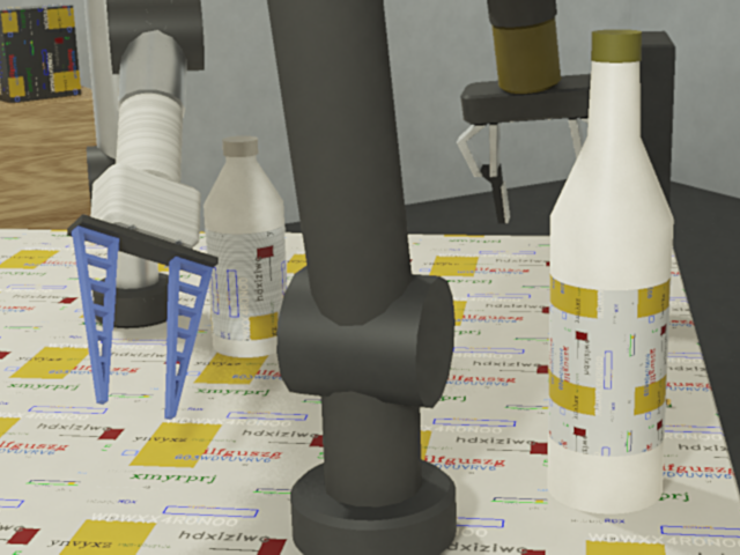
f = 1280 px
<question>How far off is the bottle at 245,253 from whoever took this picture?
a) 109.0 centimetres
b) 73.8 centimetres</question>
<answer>a</answer>
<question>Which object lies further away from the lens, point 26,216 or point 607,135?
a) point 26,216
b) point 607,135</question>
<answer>a</answer>
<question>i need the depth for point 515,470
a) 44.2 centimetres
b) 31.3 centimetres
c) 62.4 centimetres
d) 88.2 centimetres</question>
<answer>d</answer>
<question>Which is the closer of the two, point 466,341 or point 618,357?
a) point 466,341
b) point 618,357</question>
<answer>b</answer>
